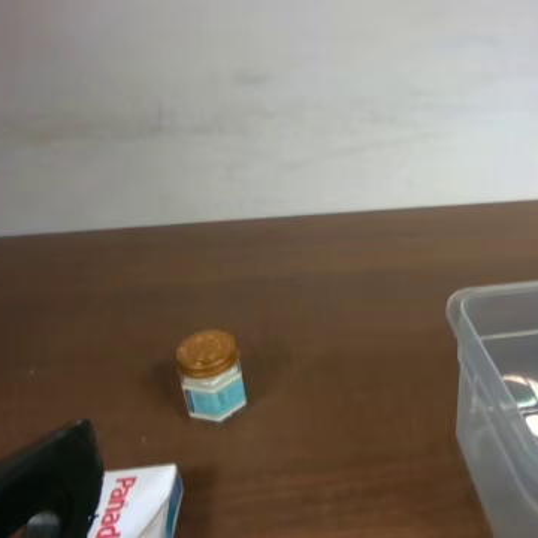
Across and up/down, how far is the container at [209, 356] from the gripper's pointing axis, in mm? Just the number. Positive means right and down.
-81, 112
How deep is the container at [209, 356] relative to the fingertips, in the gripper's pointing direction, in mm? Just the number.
180
